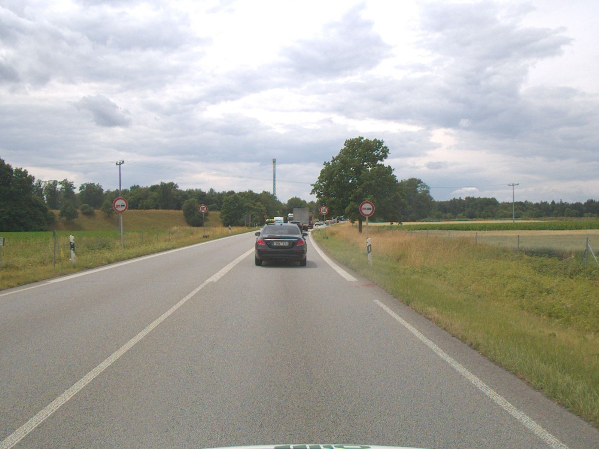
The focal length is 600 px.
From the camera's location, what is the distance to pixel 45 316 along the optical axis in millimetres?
9489

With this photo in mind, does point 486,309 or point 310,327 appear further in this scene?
point 486,309

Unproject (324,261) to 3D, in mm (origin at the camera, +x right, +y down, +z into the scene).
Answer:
(1002, 1403, 24018)

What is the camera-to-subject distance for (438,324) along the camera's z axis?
29.9ft

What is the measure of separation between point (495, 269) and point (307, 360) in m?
14.6

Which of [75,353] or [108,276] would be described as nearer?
[75,353]

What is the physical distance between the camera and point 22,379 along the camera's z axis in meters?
5.72

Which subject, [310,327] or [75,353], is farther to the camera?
[310,327]

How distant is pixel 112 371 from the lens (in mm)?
6135

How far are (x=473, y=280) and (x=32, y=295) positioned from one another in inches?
483

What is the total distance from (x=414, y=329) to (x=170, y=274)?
34.4 feet

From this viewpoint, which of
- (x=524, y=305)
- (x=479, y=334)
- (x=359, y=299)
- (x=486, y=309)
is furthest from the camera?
(x=524, y=305)

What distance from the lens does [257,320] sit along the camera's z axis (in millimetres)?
9342

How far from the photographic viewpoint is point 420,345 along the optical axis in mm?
7519

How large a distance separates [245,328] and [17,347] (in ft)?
9.49

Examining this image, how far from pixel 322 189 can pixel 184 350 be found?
6857cm

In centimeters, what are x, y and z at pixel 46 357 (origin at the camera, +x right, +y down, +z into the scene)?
(-285, 143, 677)

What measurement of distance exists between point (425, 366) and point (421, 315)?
3452 mm

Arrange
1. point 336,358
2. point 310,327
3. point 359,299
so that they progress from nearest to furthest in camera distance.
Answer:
point 336,358
point 310,327
point 359,299

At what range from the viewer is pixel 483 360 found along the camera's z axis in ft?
22.0

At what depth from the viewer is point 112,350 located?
7.08 metres

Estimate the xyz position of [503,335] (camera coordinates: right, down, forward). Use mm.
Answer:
(2589, 1344, 7722)

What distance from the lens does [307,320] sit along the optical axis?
9.40m
